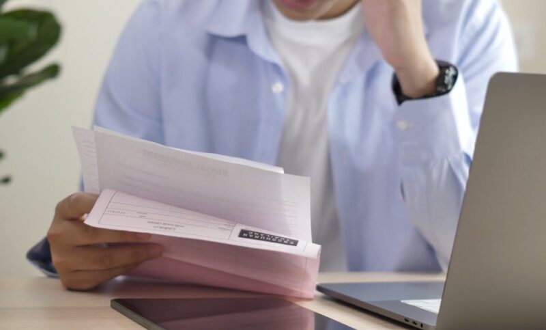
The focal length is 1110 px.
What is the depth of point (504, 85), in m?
0.711
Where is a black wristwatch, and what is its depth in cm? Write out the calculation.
Pixel: (441, 83)
Edge pixels: (394, 95), (458, 74)
Apparent span = √((458 − 394)² + (95 − 74)²) = 67 px
Physical span ≈ 6.8 cm
Depth = focal length × physical span / apparent span = 1110 × 6.8 / 67 = 112.7 cm
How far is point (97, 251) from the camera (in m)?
0.895
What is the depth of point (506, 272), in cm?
73.8
